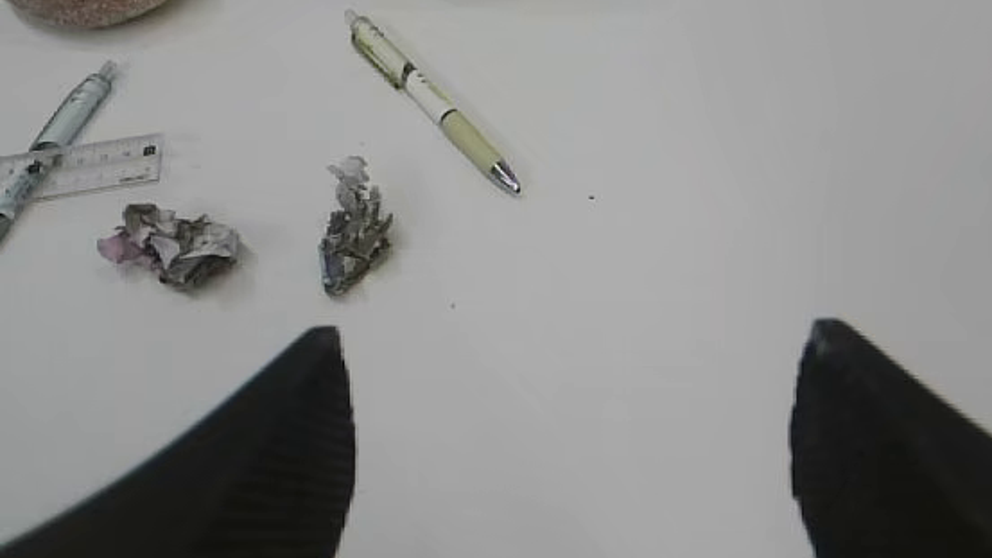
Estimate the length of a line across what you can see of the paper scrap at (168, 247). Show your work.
Physical span ≈ 2.5 cm
Endpoints: (157, 276), (181, 218)
Apparent span = √((181 - 157)² + (276 - 218)²) = 63 px
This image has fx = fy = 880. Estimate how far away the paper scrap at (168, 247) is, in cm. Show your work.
Depth = focal length × physical span / apparent span = 880 × 2.5 / 63 = 34.9 cm
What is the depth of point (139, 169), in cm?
39.1
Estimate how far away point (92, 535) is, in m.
0.072
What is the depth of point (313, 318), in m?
0.360
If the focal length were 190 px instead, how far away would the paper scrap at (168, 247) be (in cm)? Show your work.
Depth = focal length × physical span / apparent span = 190 × 2.5 / 63 = 7.5 cm
